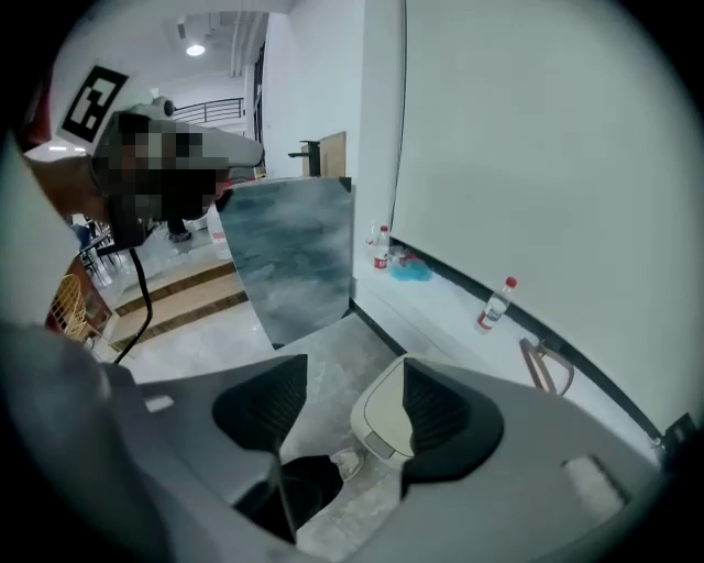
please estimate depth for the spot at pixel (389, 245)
954 millimetres
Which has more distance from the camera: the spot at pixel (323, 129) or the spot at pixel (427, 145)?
the spot at pixel (323, 129)
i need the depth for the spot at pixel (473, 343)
473 millimetres
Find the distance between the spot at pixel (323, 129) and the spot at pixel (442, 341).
1151 millimetres
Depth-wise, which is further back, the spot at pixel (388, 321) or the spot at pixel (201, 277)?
the spot at pixel (201, 277)
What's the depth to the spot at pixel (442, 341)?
547 millimetres
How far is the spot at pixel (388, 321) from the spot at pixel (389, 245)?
435 millimetres
